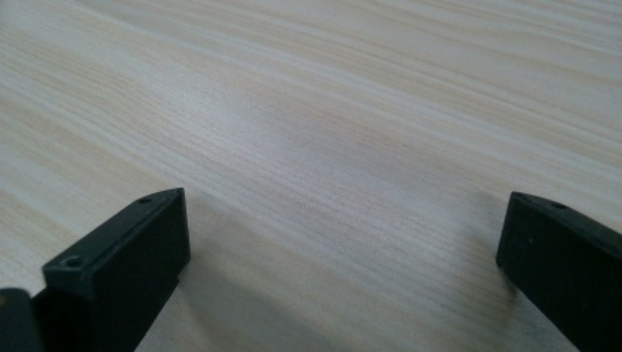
Pick the farther one: the surface at column 366, row 27 or the surface at column 106, row 179. Reply in plain English.
Answer: The surface at column 366, row 27 lies farther out.
Pick the farther one: the surface at column 201, row 203 or the surface at column 159, row 201. Reply in plain English.
Answer: The surface at column 201, row 203 lies farther out.
Pick the farther one: the surface at column 426, row 28 or the surface at column 165, row 327. Reply in plain English.
Answer: The surface at column 426, row 28 lies farther out.
What is the true 3D distance from the surface at column 106, row 179 to the surface at column 159, row 201? Reply in plain English.
Answer: They're about 1.8 inches apart.
Range to the surface at column 542, row 327? Reply in plain English.
Answer: Looks like 3.3 inches.
I'm wondering how far the surface at column 426, row 28 is from the surface at column 366, row 27. Reply in plain English.
Answer: approx 1.1 inches
